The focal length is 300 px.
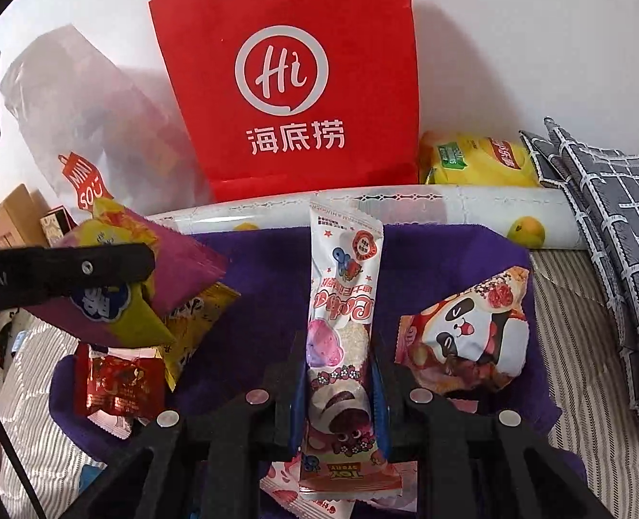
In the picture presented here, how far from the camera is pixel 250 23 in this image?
179 millimetres

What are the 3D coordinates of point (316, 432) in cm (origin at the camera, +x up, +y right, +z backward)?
(-5.9, -0.2, -8.9)

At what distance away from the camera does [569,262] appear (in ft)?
0.668

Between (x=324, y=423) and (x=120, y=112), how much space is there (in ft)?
1.148

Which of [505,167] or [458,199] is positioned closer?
[458,199]

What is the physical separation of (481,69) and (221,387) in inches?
16.44

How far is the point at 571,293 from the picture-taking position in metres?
0.181

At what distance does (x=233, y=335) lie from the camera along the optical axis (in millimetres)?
210

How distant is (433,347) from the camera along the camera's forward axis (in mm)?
124

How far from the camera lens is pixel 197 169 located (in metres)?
0.336

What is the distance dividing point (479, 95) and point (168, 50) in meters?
0.351

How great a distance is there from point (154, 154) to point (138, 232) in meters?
0.205

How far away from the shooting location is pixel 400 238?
22.0 centimetres

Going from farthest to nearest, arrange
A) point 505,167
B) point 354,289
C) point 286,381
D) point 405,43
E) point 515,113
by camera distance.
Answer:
1. point 515,113
2. point 505,167
3. point 405,43
4. point 354,289
5. point 286,381

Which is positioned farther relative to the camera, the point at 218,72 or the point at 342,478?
the point at 218,72

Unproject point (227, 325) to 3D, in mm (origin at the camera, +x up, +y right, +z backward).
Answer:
(-50, -71, -216)

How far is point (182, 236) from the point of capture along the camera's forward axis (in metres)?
0.169

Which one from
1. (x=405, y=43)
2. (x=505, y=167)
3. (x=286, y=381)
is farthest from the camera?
(x=505, y=167)

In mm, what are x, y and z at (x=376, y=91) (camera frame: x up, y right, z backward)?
(135, 43, -206)

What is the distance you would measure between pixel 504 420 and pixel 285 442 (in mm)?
58

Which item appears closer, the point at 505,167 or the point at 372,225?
the point at 372,225

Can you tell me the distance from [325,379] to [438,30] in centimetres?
36.5

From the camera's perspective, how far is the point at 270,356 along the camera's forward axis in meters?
0.194
